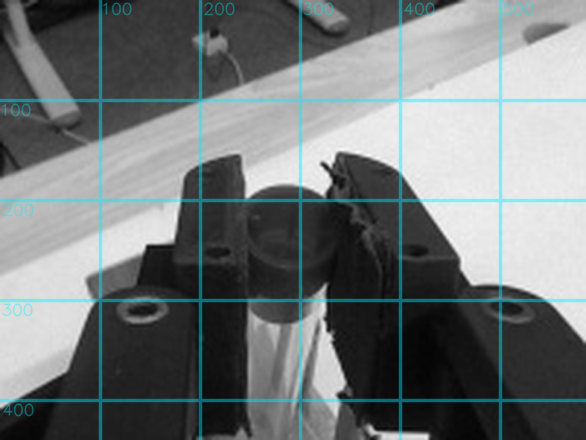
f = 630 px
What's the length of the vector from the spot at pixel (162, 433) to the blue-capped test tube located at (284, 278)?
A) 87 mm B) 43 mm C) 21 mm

B) 43 mm

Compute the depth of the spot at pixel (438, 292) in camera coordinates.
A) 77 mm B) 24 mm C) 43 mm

A) 77 mm

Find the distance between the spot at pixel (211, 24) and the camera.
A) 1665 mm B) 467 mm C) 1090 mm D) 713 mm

A) 1665 mm

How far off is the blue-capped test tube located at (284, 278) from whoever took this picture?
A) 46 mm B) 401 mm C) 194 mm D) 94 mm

D) 94 mm

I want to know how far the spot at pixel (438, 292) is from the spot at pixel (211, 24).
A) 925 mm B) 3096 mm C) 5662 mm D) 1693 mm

D) 1693 mm

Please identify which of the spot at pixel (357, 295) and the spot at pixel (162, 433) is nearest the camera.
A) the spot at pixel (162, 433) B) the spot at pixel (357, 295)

A) the spot at pixel (162, 433)

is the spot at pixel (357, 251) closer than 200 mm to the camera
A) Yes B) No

A) Yes

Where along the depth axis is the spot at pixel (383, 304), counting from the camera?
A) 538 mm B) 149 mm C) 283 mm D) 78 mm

D) 78 mm

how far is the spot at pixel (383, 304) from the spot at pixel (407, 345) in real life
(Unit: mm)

6 mm

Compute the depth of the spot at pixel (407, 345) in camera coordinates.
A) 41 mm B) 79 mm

B) 79 mm

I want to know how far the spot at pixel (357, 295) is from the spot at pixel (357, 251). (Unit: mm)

6 mm

